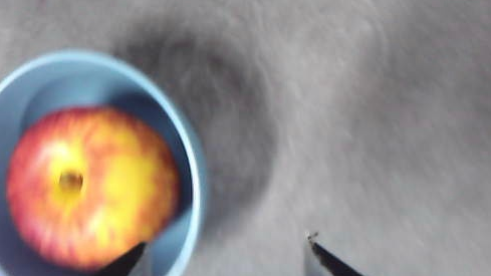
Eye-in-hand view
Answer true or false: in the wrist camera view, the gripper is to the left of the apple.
false
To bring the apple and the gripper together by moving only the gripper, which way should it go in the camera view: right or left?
left
